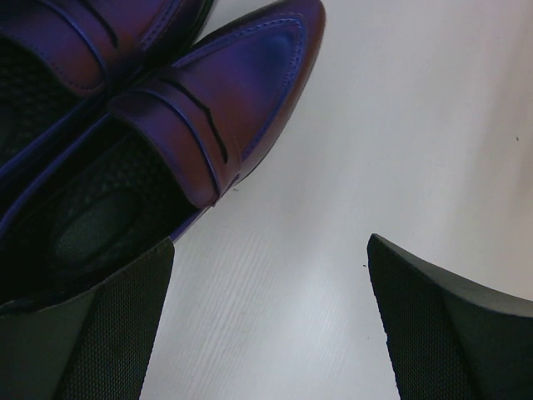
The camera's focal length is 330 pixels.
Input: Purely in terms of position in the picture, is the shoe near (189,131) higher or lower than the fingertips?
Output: Higher
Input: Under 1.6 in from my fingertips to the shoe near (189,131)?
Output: Nope
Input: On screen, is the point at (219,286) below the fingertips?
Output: Yep
